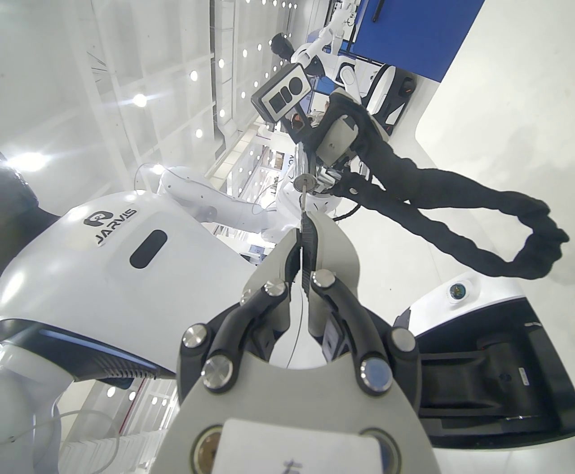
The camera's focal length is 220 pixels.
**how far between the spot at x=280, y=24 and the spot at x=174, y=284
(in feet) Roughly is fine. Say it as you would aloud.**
twenty-four feet

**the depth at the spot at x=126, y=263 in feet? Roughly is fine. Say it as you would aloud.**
one foot

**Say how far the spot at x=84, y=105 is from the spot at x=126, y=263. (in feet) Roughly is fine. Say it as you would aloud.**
twelve feet

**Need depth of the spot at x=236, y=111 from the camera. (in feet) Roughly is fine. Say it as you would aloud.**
eighteen feet

